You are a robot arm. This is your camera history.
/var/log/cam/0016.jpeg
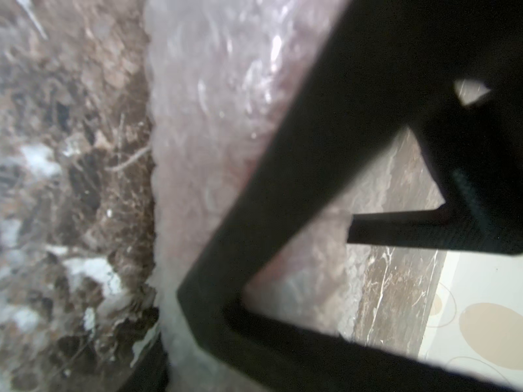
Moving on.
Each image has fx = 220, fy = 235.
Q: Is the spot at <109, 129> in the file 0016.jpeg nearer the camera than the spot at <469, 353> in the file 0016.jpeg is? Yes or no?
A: Yes
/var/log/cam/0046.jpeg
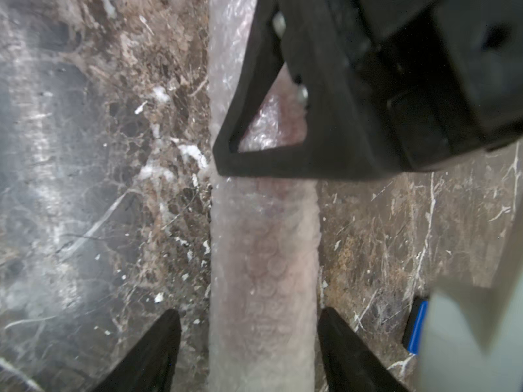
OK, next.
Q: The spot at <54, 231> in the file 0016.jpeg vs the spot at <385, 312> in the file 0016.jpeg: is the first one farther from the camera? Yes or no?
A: No
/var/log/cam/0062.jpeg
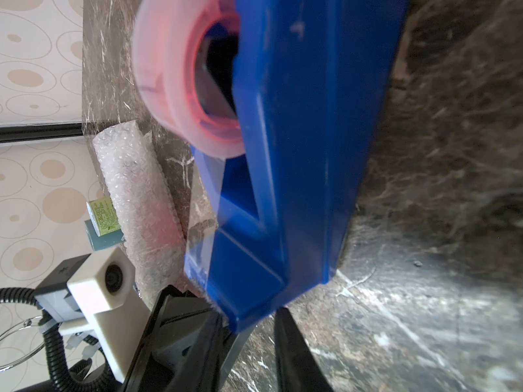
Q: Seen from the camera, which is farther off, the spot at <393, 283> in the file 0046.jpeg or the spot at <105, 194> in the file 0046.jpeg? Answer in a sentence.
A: The more distant is the spot at <393, 283> in the file 0046.jpeg.
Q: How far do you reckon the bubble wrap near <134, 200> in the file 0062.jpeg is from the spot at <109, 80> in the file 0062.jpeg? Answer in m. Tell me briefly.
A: About 0.224 metres, straight-line.
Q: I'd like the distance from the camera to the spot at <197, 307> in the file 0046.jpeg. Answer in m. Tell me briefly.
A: Depth: 0.154 metres.
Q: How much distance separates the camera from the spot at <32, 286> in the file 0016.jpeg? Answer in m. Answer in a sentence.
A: I'd estimate 0.061 metres.
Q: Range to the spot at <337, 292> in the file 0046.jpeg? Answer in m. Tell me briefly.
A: About 0.217 metres.
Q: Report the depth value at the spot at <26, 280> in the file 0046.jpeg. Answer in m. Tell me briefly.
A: 0.109 metres, roughly.
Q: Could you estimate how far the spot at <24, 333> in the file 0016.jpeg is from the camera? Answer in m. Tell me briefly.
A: Close to 0.062 metres.
